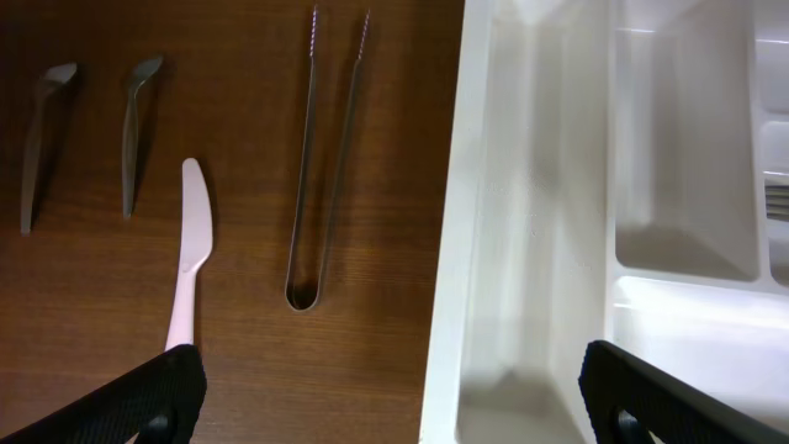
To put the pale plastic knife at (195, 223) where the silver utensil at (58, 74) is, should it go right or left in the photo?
left
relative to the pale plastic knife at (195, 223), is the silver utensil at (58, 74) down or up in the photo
up
